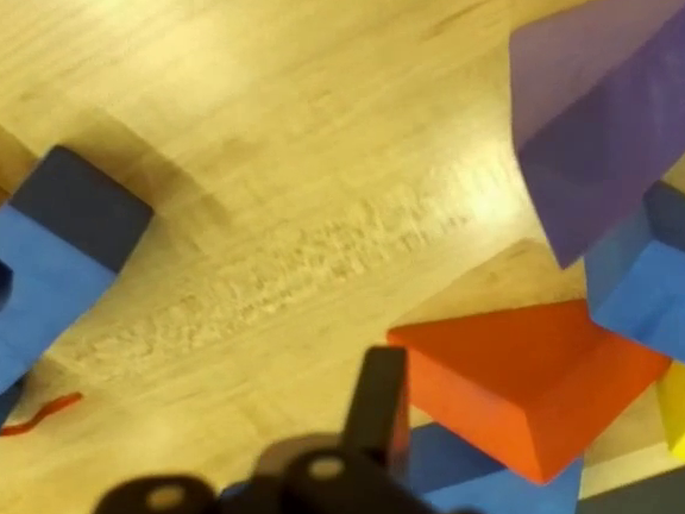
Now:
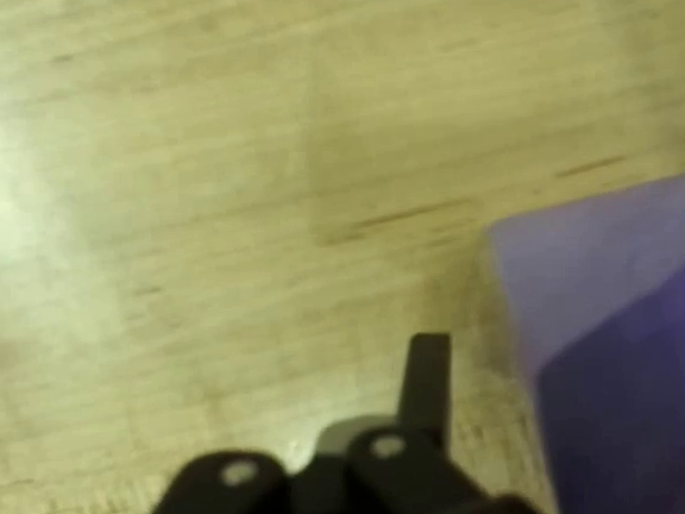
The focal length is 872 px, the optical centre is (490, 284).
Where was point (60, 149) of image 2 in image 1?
[248, 18]
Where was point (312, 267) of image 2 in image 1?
[417, 57]
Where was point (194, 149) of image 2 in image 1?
out of view
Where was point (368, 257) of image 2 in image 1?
[450, 43]
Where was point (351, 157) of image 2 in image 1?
out of view
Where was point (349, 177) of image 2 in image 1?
out of view
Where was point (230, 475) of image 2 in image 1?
on the gripper
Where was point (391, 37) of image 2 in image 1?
out of view
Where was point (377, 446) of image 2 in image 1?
on the gripper
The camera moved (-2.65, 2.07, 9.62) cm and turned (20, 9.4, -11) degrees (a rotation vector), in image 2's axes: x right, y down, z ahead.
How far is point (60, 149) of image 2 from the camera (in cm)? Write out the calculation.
Same point in image 1: (248, 18)
Lens distortion: small
Without the rotation = (248, 18) rotated by (-20, -9.4, 11) degrees = (130, 268)
Parallax in y = 268 − 149 = 119 px
Pixels from centre = 268 − 284 = -16 px
Depth = (focal length × move down − pixels from centre × move ahead) ÷ parallax = (872 × 2.07 − (-16) × 9.62) ÷ 119 = (1805.04 − (-153.92)) ÷ 119 = 1958.96 ÷ 119 = 16.5 cm
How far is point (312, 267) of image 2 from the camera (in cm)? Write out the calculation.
Same point in image 1: (417, 57)
Lens distortion: small
Without the rotation = (417, 57) rotated by (-20, -9.4, 11) degrees = (289, 340)
Parallax in y = 340 − 267 = 73 px
Pixels from centre = 340 − 284 = 56 px
Depth = (focal length × move down − pixels from centre × move ahead) ÷ parallax = (872 × 2.07 − 56 × 9.62) ÷ 73 = (1805.04 − 538.72) ÷ 73 = 1266.32 ÷ 73 = 17.3 cm
